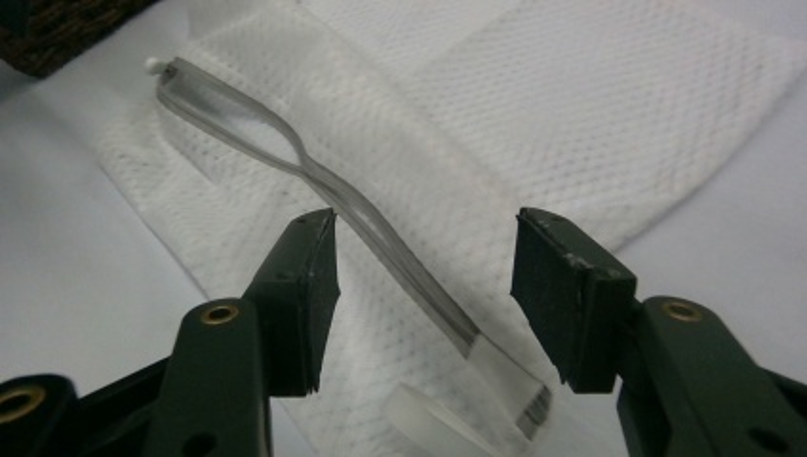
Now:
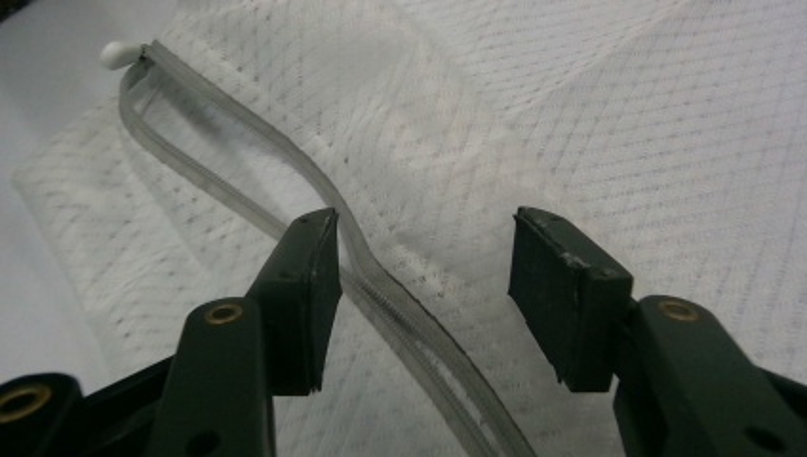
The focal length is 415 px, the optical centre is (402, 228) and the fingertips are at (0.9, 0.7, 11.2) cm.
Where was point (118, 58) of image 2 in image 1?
[154, 68]
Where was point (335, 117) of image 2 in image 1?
[288, 85]
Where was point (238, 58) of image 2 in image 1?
[228, 59]
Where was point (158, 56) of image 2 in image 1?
[179, 65]
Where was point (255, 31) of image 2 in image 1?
[237, 42]
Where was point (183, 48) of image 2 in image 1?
[194, 58]
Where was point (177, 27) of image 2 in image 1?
[190, 46]
